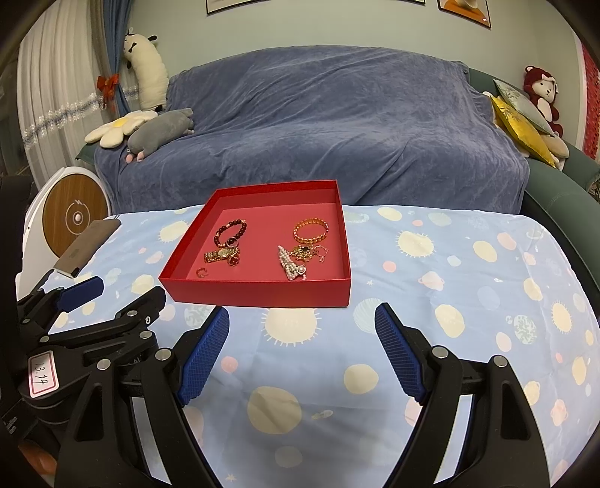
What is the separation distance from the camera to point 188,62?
3.859 ft

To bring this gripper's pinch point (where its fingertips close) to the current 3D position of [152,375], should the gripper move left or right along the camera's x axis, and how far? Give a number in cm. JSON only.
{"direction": "left", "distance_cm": 5.2}

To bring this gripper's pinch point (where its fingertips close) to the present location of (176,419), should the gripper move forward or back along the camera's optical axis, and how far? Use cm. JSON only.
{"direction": "back", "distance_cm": 8.6}

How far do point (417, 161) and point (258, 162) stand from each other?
1.972ft

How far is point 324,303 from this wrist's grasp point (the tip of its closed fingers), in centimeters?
13.7

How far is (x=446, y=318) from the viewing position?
231 millimetres

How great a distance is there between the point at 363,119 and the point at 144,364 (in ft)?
3.784

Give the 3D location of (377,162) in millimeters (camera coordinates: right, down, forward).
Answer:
(278, -294, 767)

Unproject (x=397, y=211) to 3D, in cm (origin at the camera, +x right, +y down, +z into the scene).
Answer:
(18.5, -6.1, 41.2)

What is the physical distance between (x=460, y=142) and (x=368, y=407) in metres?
1.040

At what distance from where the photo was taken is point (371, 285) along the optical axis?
0.288 m

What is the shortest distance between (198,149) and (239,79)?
0.651 metres

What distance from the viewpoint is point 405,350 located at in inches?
3.08

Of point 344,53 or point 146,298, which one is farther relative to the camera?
point 344,53

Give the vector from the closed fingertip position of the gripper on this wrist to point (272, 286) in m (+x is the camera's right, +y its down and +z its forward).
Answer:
(-0.031, 0.010, 0.115)

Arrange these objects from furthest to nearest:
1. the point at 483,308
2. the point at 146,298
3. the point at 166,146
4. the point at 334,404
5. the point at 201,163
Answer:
the point at 166,146, the point at 201,163, the point at 483,308, the point at 334,404, the point at 146,298

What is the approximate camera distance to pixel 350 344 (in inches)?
8.96

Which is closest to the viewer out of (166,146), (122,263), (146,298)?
(146,298)

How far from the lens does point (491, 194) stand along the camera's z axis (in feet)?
2.337

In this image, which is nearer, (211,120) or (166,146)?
(166,146)

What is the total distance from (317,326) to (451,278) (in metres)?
0.203

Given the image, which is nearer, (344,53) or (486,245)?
(486,245)

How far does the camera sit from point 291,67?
1.007m

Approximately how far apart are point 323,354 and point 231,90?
1.471 meters

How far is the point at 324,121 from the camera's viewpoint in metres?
0.982

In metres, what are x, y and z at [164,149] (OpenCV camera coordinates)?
(-0.701, -0.487, 0.970)

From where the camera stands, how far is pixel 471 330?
210mm
